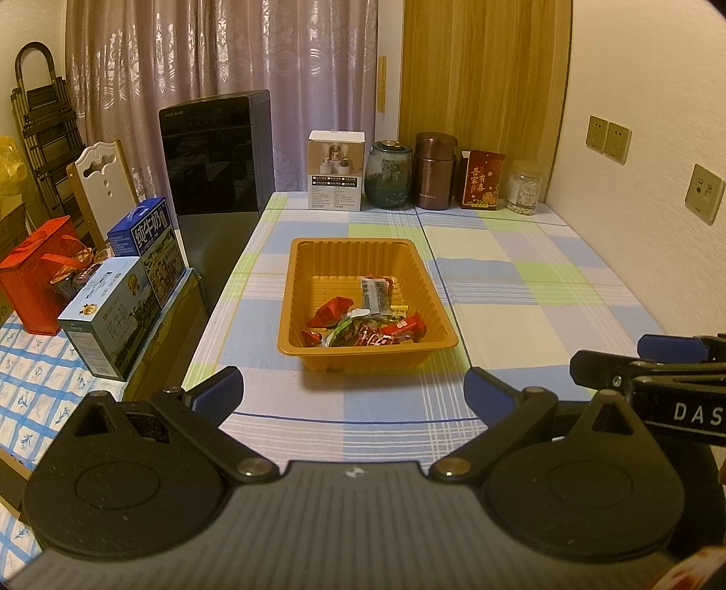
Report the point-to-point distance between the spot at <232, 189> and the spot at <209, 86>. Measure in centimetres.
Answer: 88.5 centimetres
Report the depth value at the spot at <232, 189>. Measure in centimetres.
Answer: 99.5 centimetres
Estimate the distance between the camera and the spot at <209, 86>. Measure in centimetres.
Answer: 139.3 centimetres
